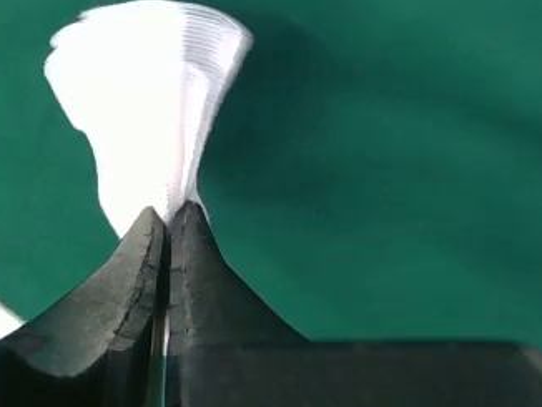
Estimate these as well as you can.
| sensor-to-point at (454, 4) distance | 15.7 centimetres. |
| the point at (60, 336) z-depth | 7.6 centimetres. |
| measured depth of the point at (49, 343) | 7.3 centimetres. |
